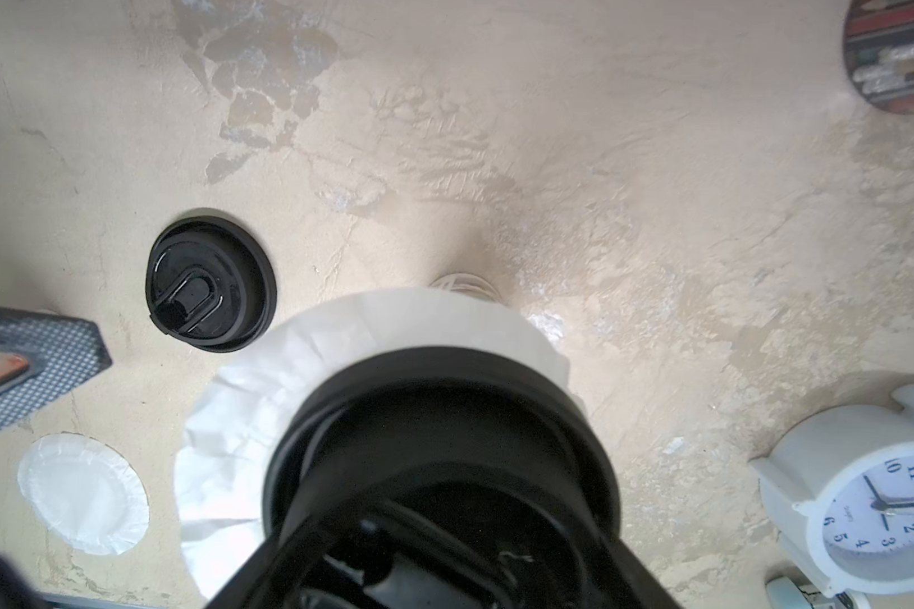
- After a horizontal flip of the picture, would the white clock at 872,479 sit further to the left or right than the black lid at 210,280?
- left
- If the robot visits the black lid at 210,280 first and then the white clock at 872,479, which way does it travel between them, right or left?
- right
